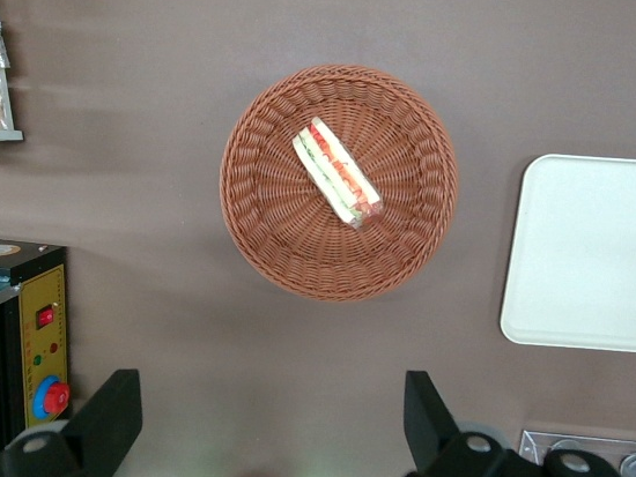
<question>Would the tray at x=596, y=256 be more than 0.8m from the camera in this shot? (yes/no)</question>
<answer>No.</answer>
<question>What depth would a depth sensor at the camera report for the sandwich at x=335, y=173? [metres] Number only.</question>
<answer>0.509</answer>
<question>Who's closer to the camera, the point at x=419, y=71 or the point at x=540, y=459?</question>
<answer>point at x=419, y=71</answer>
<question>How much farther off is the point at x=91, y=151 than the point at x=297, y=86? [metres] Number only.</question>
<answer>0.083</answer>
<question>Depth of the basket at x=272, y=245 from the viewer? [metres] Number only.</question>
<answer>0.608</answer>
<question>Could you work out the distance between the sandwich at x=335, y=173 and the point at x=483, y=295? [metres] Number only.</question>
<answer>0.292</answer>
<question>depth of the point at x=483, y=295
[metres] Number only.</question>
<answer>0.636</answer>
